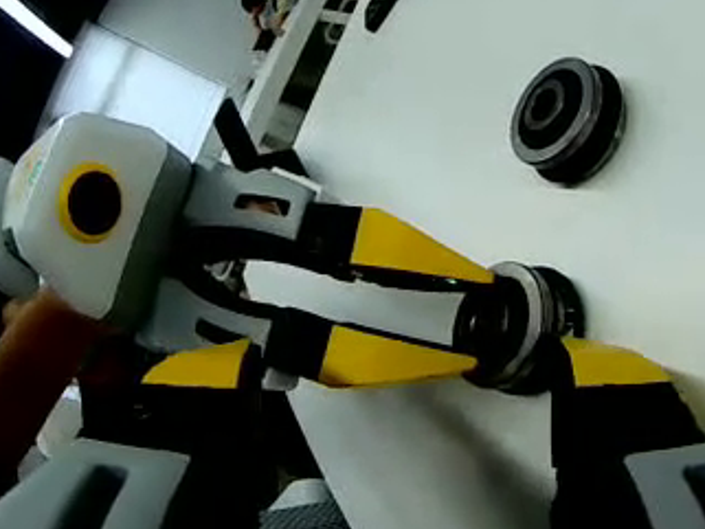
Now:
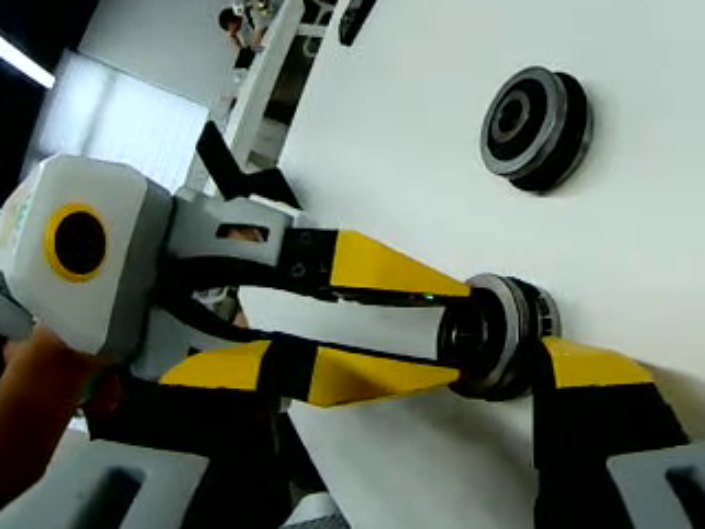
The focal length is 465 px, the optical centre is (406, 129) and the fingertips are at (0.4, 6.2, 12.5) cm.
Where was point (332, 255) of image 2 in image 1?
[354, 232]
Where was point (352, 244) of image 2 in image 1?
[376, 222]
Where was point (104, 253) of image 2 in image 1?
[118, 215]
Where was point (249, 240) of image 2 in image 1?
[267, 212]
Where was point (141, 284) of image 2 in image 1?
[154, 250]
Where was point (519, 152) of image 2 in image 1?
[550, 142]
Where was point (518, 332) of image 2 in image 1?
[540, 323]
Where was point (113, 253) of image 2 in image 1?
[127, 216]
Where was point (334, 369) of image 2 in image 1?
[347, 350]
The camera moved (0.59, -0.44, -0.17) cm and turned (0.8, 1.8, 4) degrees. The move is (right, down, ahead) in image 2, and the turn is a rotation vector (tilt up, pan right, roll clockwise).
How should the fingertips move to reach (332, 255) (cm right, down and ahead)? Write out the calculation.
Match in image 1: (354, 232)
Lens distortion: too large to triangulate
Depth by eye ≈ 15.2 cm
Right of the camera ≈ -2.5 cm
Down from the camera ≈ 4.3 cm
Offset = (right, down, depth) - fingertips = (-2.5, 4.3, 15.2) - (0.4, 6.2, 12.5) = (-2.9, -1.9, 2.7) cm
If I closed now, would that point be between the fingertips? no
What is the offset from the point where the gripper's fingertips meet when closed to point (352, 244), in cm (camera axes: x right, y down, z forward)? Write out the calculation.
Match in image 1: (376, 222)
Lens distortion: too large to triangulate
Depth by eye ≈ 15.2 cm
Right of the camera = (x - centre x) * depth / focal length = (352 - 406) * 15.2 / 465 = -1.8 cm
Down from the camera = (y - centre y) * depth / focal length = (244 - 129) * 15.2 / 465 = 3.8 cm
Offset = (right, down, depth) - fingertips = (-1.8, 3.8, 15.2) - (0.4, 6.2, 12.5) = (-2.2, -2.4, 2.7) cm
If I closed now, would that point be between the fingertips? no
